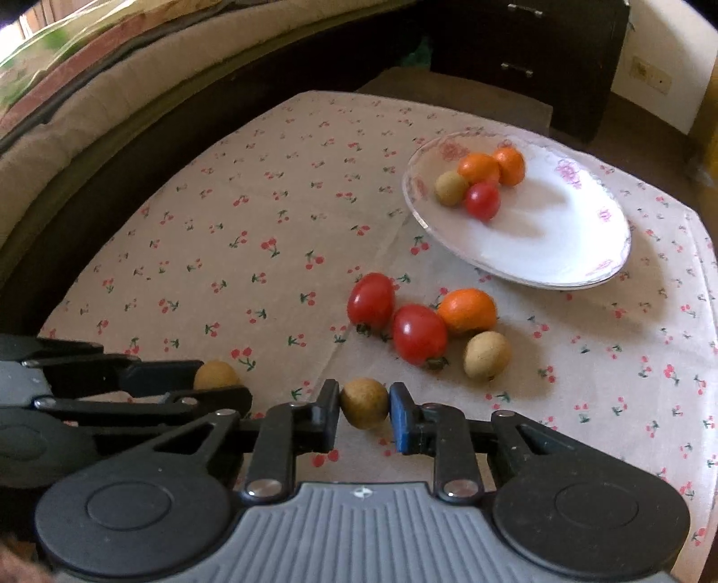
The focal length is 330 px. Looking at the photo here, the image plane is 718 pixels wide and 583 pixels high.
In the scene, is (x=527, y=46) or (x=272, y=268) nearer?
(x=272, y=268)

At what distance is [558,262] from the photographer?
21.6cm

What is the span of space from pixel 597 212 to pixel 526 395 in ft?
0.58

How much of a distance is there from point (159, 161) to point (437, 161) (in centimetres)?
30.1

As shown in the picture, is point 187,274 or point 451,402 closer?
point 451,402

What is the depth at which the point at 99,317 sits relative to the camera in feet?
0.72

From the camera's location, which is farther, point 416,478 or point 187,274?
point 187,274

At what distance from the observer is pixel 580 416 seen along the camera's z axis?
6.48 inches

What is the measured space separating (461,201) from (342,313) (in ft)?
0.42

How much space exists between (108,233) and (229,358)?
9.11 inches

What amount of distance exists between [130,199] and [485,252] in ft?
1.17

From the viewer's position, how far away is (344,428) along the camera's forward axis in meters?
0.18

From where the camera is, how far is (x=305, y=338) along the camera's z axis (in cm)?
20.6

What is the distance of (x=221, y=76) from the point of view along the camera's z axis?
0.34 metres

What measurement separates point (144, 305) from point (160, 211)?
11.2 centimetres

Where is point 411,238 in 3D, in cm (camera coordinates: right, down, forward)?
(3.6, -5.4, 24.3)

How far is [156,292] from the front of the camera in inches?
9.03

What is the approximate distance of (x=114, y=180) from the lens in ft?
0.85

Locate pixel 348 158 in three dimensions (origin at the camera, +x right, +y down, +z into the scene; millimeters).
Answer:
(-14, -149, 305)

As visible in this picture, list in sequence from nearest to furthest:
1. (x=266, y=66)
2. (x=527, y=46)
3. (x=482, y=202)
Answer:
(x=482, y=202) → (x=266, y=66) → (x=527, y=46)

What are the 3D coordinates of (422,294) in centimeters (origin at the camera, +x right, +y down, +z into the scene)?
(3.9, -1.1, 21.8)

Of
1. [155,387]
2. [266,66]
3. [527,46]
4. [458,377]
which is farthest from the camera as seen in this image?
[527,46]

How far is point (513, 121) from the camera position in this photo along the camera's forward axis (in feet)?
1.17
